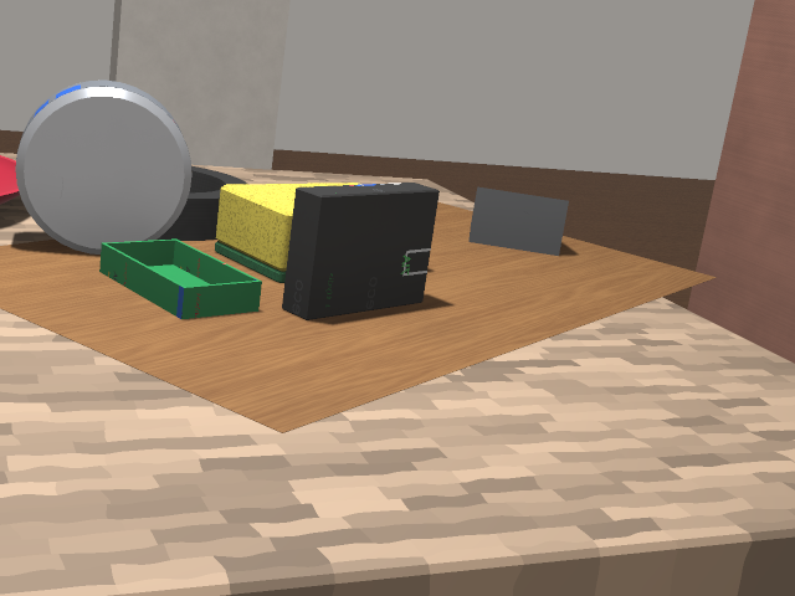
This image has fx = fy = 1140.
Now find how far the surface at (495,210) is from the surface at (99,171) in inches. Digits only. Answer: 10
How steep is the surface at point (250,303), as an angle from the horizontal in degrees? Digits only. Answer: 90
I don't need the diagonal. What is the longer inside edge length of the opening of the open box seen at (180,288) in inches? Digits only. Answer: 3
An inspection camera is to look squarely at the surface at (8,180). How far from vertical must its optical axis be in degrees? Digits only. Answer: 33
